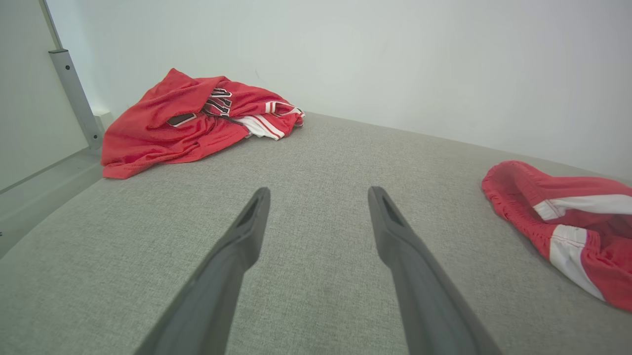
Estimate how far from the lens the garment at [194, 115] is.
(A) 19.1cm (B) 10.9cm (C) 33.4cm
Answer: C
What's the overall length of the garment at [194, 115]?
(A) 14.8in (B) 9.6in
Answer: B
